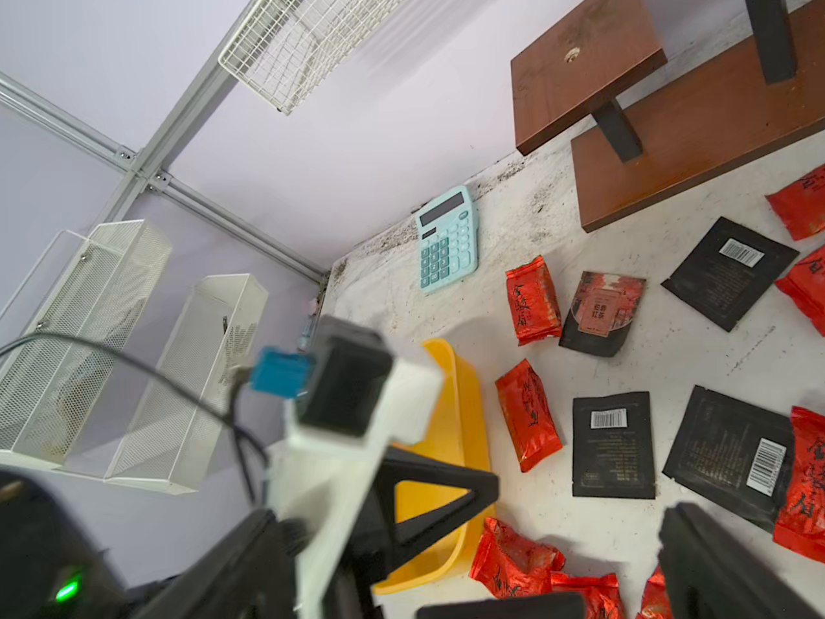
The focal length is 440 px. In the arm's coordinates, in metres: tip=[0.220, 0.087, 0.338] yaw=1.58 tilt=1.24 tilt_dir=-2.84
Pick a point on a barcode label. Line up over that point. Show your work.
Barcode label: pixel (767, 463)
Where the gripper would land: (787, 614)
Offset right in the picture ≈ 0.022 m (measured parallel to the ground, though from here the point appears left of the landing spot)
Offset up in the picture ≈ 0.085 m
Picture right, in the arm's axes = (cos(yaw), sin(yaw)) = (cos(1.58), sin(1.58)) = (-0.009, 1.000)
Picture up, in the arm's axes = (-sin(yaw), cos(yaw)) = (-1.000, -0.009)
Move = offset right · picture right + offset up · picture up = 0.022 · (-0.009, 1.000) + 0.085 · (-1.000, -0.009) = (-0.085, 0.021) m
Goal = tip + move = (0.220, 0.087) + (-0.085, 0.021) = (0.135, 0.108) m
Length of the move = √((-0.085)² + 0.021²) = 0.088 m
Already lined up (within 0.02 m)? 0.088 ≥ 0.02, so no
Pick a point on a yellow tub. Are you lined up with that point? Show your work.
Yellow tub: pixel (460, 388)
Where the gripper would land: (787, 614)
Offset right in the picture ≈ -0.235 m
Offset up in the picture ≈ 0.199 m
Picture right, in the arm's axes = (cos(yaw), sin(yaw)) = (cos(1.58), sin(1.58)) = (-0.009, 1.000)
Picture up, in the arm's axes = (-sin(yaw), cos(yaw)) = (-1.000, -0.009)
Move = offset right · picture right + offset up · picture up = -0.235 · (-0.009, 1.000) + 0.199 · (-1.000, -0.009) = (-0.197, -0.237) m
Goal = tip + move = (0.220, 0.087) + (-0.197, -0.237) = (0.023, -0.150) m
Length of the move = √((-0.197)² + (-0.237)²) = 0.308 m
Lined up (within 0.02 m)? 0.308 ≥ 0.02, so no
